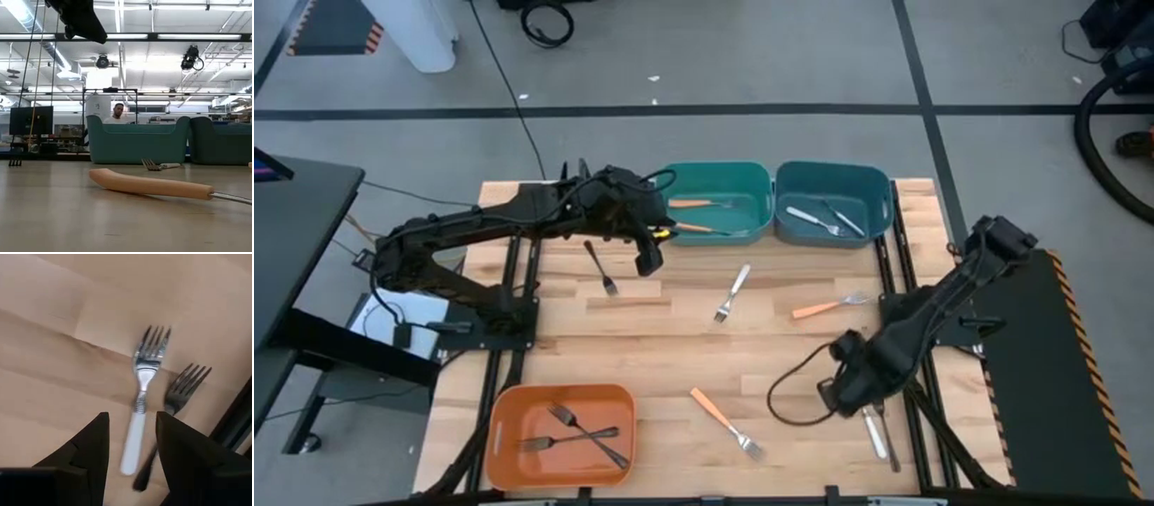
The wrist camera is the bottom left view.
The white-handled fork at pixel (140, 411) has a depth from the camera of 22 centimeters.
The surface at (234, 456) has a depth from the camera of 7 centimeters.
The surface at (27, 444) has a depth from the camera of 22 centimeters.
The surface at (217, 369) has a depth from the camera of 21 centimeters.
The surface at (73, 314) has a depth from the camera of 17 centimeters.
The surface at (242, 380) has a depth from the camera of 21 centimeters.
